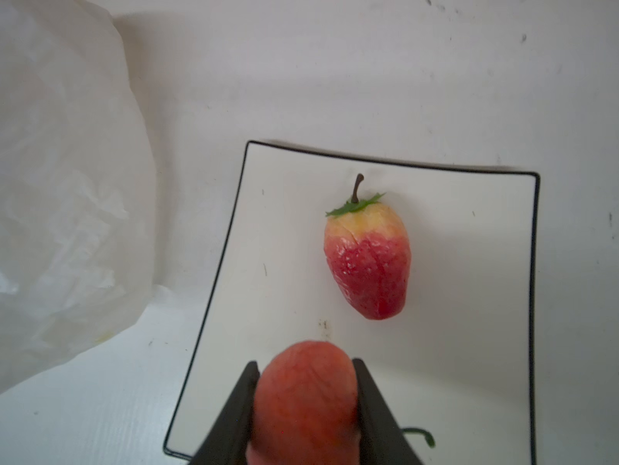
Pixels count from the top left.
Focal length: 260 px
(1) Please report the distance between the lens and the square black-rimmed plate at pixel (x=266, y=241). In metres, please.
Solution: 0.212
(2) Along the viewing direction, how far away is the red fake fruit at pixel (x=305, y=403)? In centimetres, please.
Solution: 7.1
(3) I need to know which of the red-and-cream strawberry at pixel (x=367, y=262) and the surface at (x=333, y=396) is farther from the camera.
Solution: red-and-cream strawberry at pixel (x=367, y=262)
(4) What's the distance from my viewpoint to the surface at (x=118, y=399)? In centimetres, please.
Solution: 20.0
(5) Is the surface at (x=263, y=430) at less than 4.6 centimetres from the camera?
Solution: no
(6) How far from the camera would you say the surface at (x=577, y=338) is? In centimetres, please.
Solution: 17.5
